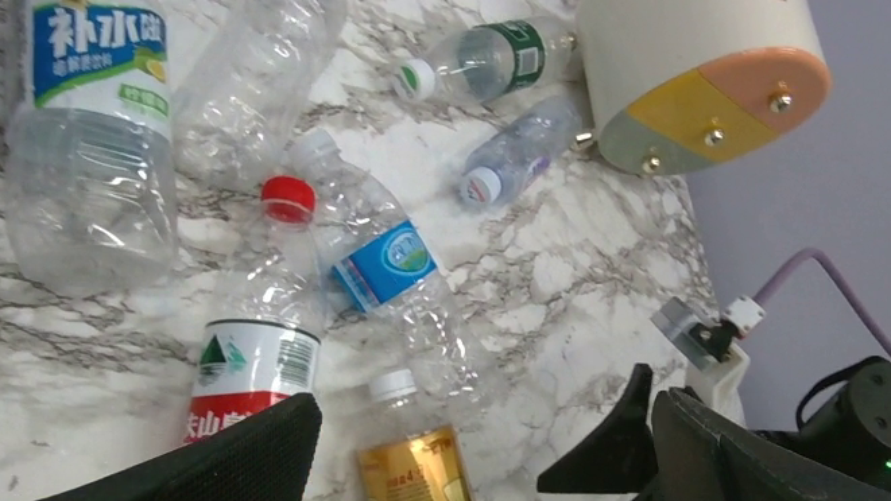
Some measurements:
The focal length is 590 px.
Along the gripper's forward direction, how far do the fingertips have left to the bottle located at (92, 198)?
roughly 0.132 metres

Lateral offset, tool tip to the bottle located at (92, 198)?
left 0.180 metres

